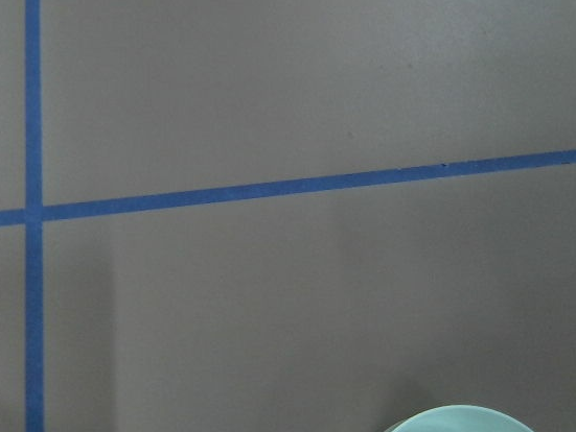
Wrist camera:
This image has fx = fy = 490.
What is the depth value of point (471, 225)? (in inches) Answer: 12.6 in
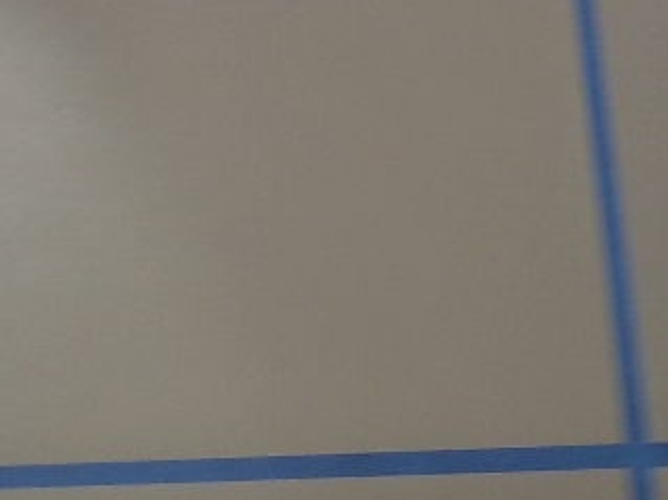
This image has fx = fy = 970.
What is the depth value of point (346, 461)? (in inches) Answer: 16.8 in
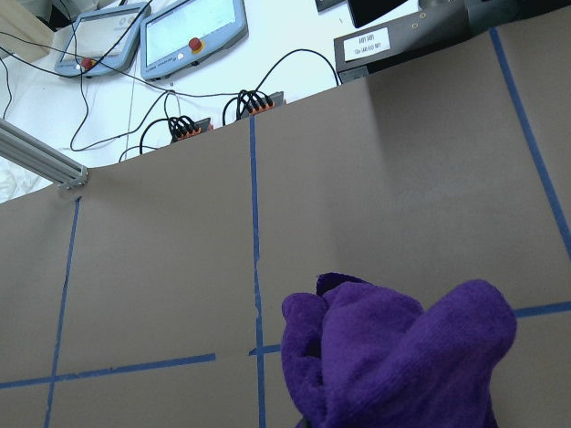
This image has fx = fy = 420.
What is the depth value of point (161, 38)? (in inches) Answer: 43.3 in
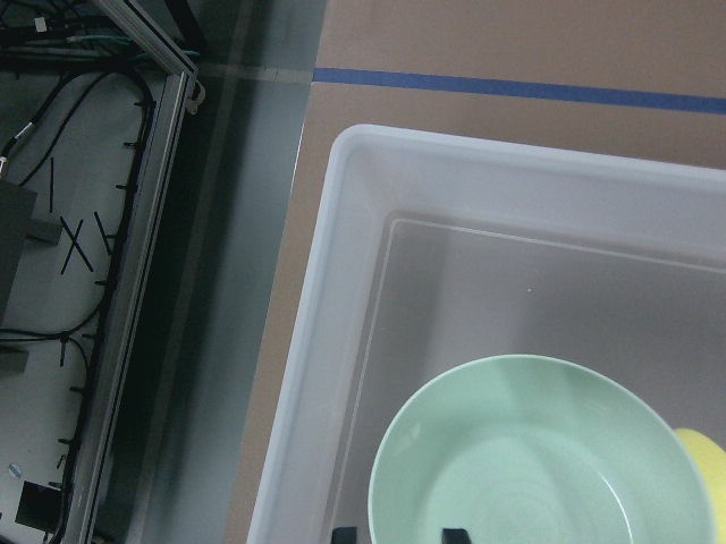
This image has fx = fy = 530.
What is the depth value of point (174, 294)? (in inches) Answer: 50.1 in
